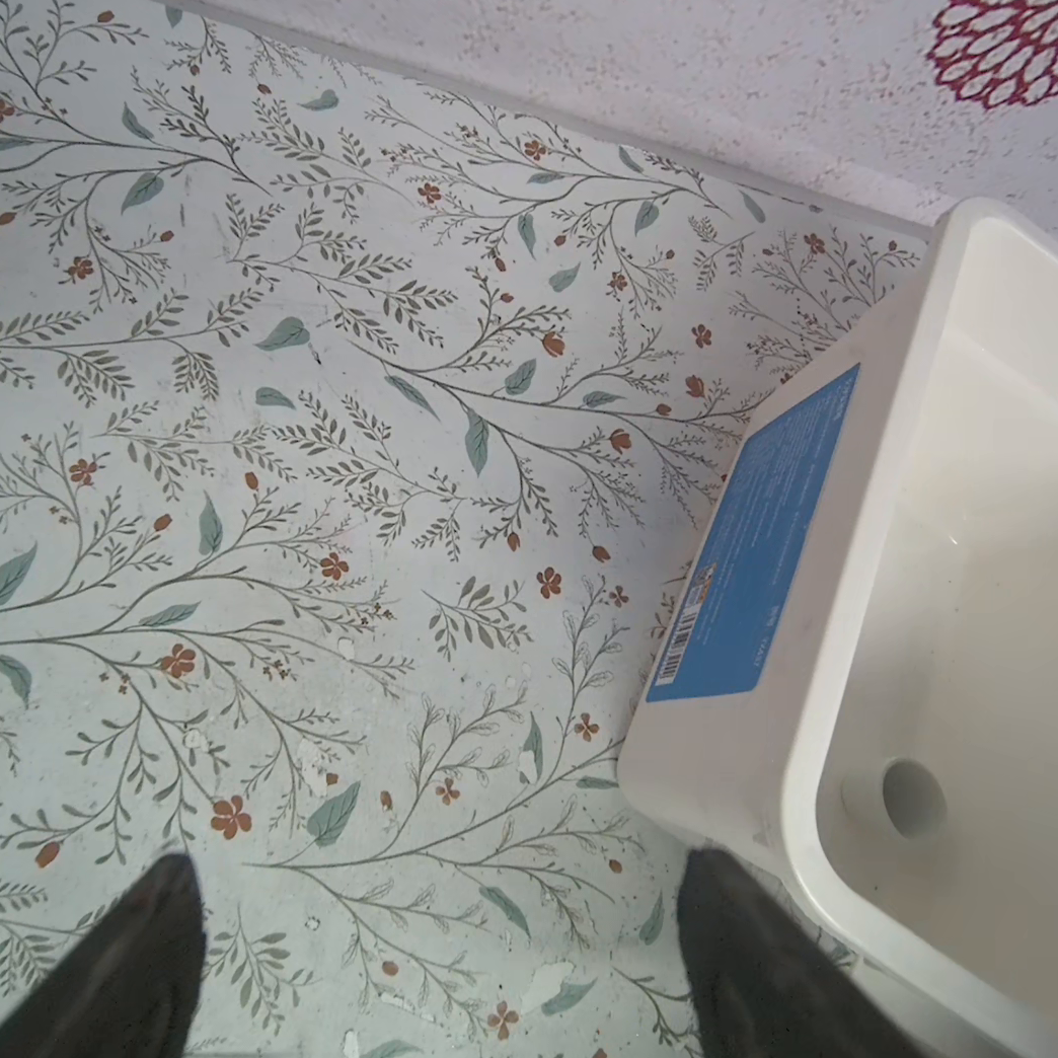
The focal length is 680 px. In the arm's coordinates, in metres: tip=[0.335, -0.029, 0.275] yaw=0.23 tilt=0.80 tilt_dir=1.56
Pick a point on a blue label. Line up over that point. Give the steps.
Blue label: at (735, 590)
Going straight down, the gripper lands at: (319, 779)
Error right in the image ≈ 0.205 m
Error up in the image ≈ 0.085 m
Image right, in the arm's axes = (cos(yaw), sin(yaw)) = (cos(0.23), sin(0.23)) = (0.974, 0.228)
Image up, in the arm's axes = (-sin(yaw), cos(yaw)) = (-0.228, 0.974)
Move = error right * image right + error up * image up = 0.205 * (0.974, 0.228) + 0.085 * (-0.228, 0.974) = (0.180, 0.130) m
Goal = tip + move = (0.335, -0.029) + (0.180, 0.130) = (0.515, 0.101) m
Distance to move = sqrt(0.180^2 + 0.130^2) = 0.222 m
Already lined up (within 0.02 m)? 0.222 >= 0.02, so no
